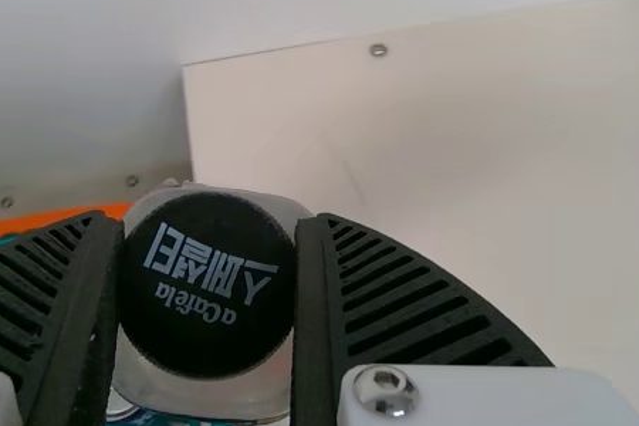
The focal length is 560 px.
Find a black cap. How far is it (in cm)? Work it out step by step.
Location: (209, 261)
Endpoints: (203, 377), (211, 193)
Size in pixels = sqrt((211 - 203)^2 + (377 - 193)^2) = 184 px
True size: about 3.7 cm
Distance from the camera = focal length * true size / size in pixels = 560 * 3.7 / 184 = 11.3 cm
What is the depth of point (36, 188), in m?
0.609
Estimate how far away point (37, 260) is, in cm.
10.5
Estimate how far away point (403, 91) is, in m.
0.455
